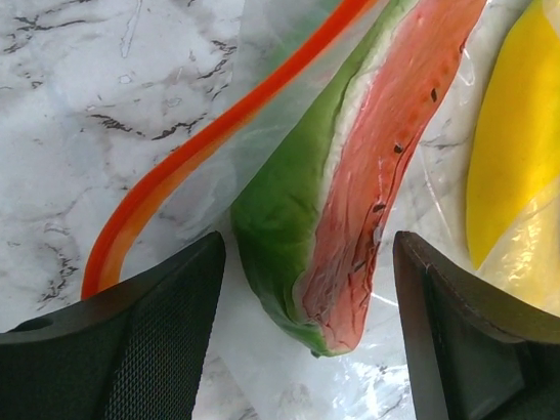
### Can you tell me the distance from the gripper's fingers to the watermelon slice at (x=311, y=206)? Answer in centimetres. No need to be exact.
roughly 3 cm

